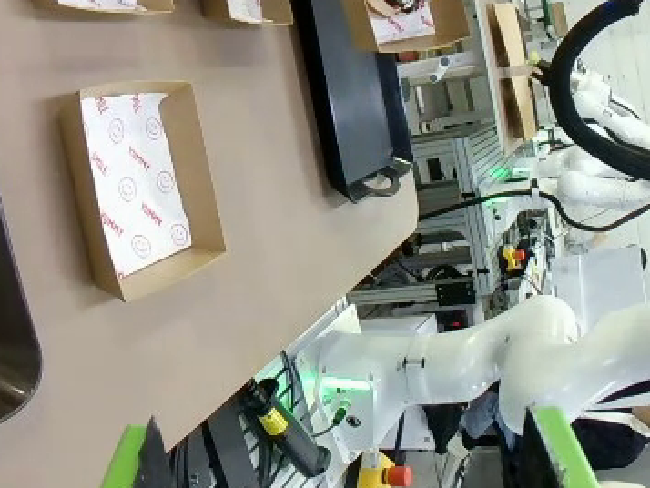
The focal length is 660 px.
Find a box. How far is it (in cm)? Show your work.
Position in the image: (177, 110)
Edges: (121, 83), (163, 286)
Size in pixels = sqrt((163 - 121)^2 + (286 - 83)^2) = 207 px
Real size ≈ 15.6 cm
Depth = focal length * real size / size in pixels = 660 * 15.6 / 207 = 49.7 cm
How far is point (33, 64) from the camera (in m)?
0.389
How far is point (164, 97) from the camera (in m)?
0.512
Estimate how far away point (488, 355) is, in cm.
94.2
